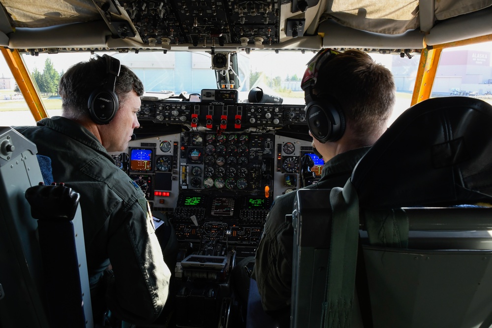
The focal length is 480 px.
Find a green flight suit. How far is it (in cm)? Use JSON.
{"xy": [107, 221], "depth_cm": 110.8}
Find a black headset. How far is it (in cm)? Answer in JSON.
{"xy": [322, 104], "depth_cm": 111.3}
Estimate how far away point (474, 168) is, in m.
0.784
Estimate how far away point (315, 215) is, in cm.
73.8
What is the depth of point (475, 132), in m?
0.769
